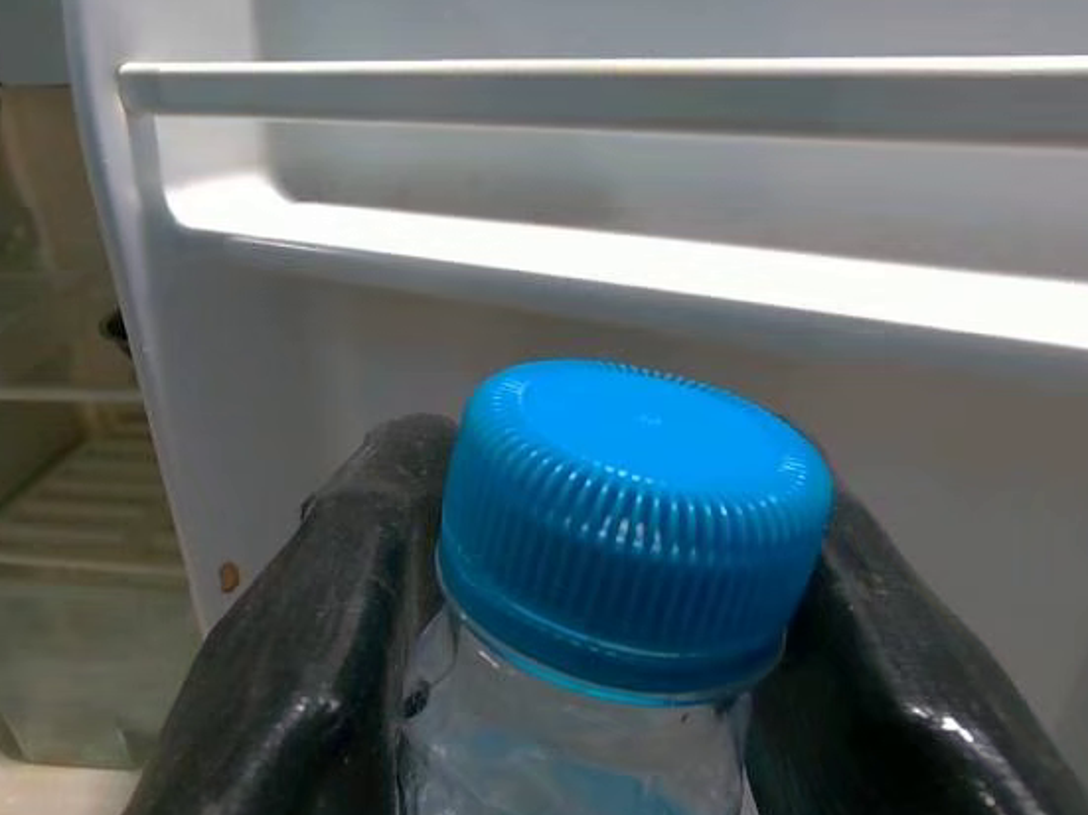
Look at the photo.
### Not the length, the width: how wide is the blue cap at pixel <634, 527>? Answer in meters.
Roughly 0.031 meters.

